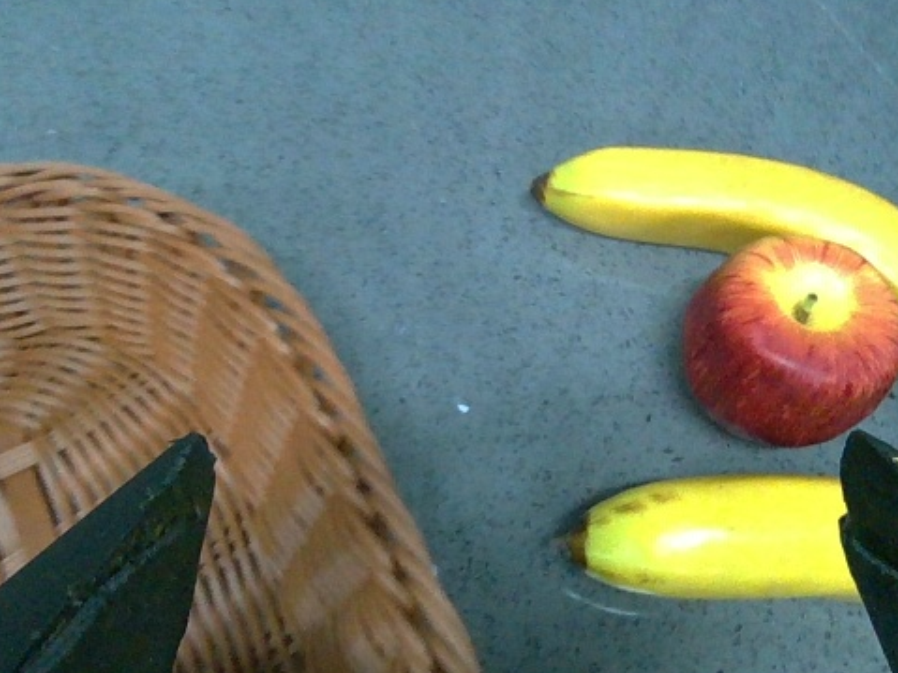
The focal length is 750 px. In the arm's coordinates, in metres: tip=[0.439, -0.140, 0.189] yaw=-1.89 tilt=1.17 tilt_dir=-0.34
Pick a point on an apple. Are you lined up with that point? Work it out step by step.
Apple: pixel (793, 329)
Where the gripper would land if lowered straight down: (461, 619)
Gap right in the image ~ 0.103 m
Gap up in the image ~ 0.084 m
Image right, in the arm's axes = (cos(yaw), sin(yaw)) = (cos(-1.89), sin(-1.89)) = (-0.314, -0.949)
Image up, in the arm's axes = (-sin(yaw), cos(yaw)) = (0.949, -0.314)
Move = gap right * image right + gap up * image up = 0.103 * (-0.314, -0.949) + 0.084 * (0.949, -0.314) = (0.047, -0.124) m
Goal = tip + move = (0.439, -0.140) + (0.047, -0.124) = (0.486, -0.264) m
Distance to move = sqrt(0.047**2 + (-0.124)**2) = 0.133 m
Lined up (within 0.02 m)? 0.133 >= 0.02, so no
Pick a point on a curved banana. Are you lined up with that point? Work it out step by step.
Curved banana: pixel (735, 535)
Where the gripper would land if lowered straight down: (461, 619)
Gap right in the image ~ 0.083 m
Gap up in the image ~ 0.032 m
Image right, in the arm's axes = (cos(yaw), sin(yaw)) = (cos(-1.89), sin(-1.89)) = (-0.314, -0.949)
Image up, in the arm's axes = (-sin(yaw), cos(yaw)) = (0.949, -0.314)
Move = gap right * image right + gap up * image up = 0.083 * (-0.314, -0.949) + 0.032 * (0.949, -0.314) = (0.004, -0.089) m
Goal = tip + move = (0.439, -0.140) + (0.004, -0.089) = (0.443, -0.229) m
Distance to move = sqrt(0.004**2 + (-0.089)**2) = 0.089 m
Lined up (within 0.02 m)? 0.089 >= 0.02, so no
